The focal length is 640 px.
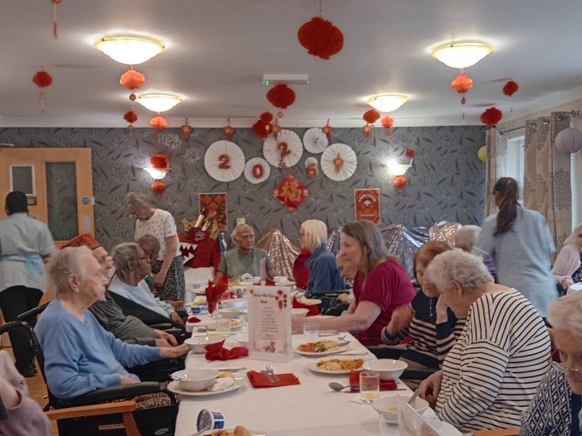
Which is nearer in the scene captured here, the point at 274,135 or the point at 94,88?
the point at 94,88

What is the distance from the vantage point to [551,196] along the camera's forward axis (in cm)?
730

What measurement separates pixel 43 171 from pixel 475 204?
6.22 meters

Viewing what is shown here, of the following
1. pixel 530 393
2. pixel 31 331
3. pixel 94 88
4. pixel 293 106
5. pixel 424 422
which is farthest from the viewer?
pixel 293 106

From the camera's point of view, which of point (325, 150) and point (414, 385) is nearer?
point (414, 385)

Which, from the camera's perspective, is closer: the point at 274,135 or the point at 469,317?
the point at 469,317

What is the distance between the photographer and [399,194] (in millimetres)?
9699

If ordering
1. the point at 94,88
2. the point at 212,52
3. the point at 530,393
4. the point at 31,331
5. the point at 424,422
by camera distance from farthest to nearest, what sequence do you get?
1. the point at 94,88
2. the point at 212,52
3. the point at 31,331
4. the point at 530,393
5. the point at 424,422

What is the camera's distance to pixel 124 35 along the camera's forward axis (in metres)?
4.81

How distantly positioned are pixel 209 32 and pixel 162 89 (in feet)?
8.40

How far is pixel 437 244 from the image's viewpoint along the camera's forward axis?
3441 millimetres

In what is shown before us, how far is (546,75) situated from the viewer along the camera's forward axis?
21.0 feet

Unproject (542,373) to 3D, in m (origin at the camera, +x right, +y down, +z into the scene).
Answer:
(0.90, 0.56, 2.22)

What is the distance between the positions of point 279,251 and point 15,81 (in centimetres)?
409

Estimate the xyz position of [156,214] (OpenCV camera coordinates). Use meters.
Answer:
(-1.36, -0.03, 6.67)

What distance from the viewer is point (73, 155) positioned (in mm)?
8949

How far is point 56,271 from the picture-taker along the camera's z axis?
2834 millimetres

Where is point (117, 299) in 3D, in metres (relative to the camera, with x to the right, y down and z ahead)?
(-1.09, 0.51, 4.10)

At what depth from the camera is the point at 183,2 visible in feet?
13.3

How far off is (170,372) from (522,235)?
102 inches

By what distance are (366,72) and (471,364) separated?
4.52 metres

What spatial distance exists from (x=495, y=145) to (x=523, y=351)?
7.38 meters

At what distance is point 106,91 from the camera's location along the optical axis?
23.4 ft
